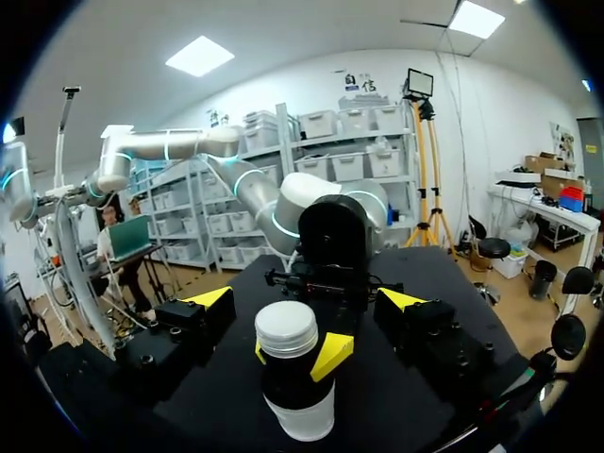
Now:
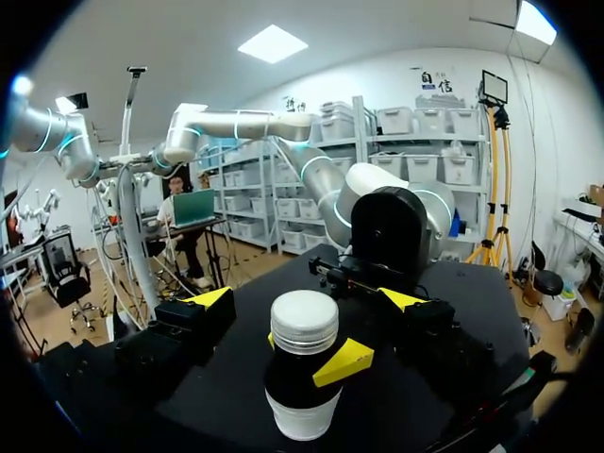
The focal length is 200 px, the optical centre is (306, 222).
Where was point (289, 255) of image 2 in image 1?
[230, 271]
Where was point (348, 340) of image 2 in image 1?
[328, 334]
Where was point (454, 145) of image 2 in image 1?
[379, 141]
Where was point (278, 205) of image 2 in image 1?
[210, 222]
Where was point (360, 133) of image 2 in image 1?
[285, 140]
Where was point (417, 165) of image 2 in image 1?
[343, 164]
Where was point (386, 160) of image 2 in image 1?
[312, 164]
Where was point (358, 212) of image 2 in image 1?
[305, 223]
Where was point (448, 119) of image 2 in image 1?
[372, 117]
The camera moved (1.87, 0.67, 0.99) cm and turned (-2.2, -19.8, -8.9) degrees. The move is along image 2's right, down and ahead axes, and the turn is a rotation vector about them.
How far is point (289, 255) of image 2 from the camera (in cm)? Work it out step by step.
Match in image 1: (230, 271)
Lens distortion: too large to triangulate
Estimated depth ≈ 248.3 cm
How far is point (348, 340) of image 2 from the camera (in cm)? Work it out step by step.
Match in image 1: (328, 334)
Lens distortion: too large to triangulate
Estimated depth ≈ 11.0 cm
